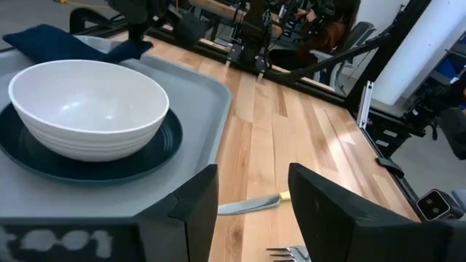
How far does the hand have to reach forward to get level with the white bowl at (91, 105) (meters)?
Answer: ~0.20 meters
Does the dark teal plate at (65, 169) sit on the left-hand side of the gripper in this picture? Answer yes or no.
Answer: Yes
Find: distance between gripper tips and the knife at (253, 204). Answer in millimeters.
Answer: ~213 millimeters
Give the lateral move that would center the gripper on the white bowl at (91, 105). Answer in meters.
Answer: Left by 0.20 meters
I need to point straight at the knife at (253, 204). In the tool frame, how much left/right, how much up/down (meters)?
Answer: Right by 0.01 meters, down by 0.14 meters
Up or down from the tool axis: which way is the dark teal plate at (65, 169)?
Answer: Down
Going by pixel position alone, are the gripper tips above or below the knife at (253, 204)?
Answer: Above
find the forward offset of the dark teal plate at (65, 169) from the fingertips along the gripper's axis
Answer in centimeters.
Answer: ~11 centimeters
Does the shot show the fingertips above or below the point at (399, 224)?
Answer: Above
